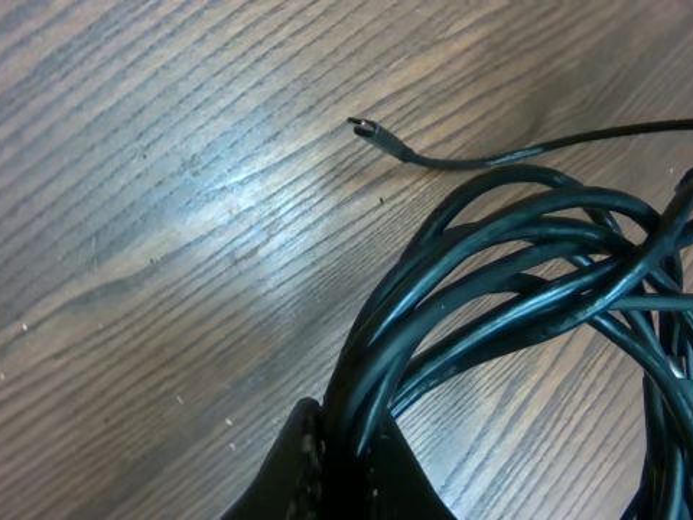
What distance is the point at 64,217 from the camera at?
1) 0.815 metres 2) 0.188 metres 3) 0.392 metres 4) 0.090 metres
2)
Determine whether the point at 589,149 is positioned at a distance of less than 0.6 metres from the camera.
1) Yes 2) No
1)
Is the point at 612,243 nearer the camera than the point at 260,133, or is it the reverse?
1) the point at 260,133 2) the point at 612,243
2)
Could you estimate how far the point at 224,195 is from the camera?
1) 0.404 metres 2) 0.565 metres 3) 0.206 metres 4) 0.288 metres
3)
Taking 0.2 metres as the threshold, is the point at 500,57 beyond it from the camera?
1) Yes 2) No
1)
